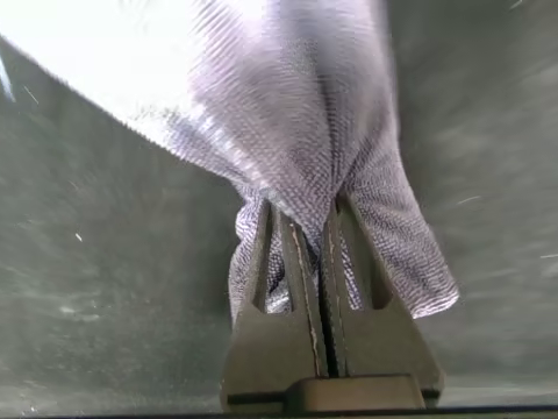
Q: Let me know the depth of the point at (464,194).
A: 6.7 inches or so.
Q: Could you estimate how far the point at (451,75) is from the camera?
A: That's 5.5 inches.
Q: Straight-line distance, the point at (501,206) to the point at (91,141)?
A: About 7.0 inches, straight-line.
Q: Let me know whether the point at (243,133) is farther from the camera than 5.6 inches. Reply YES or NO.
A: NO
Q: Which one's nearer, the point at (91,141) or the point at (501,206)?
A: The point at (91,141) is closest.
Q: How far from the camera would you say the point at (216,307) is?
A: 7.0 inches or so.
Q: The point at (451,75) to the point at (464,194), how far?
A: Looks like 2.2 inches.
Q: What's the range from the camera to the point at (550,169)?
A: 6.7 inches, roughly.
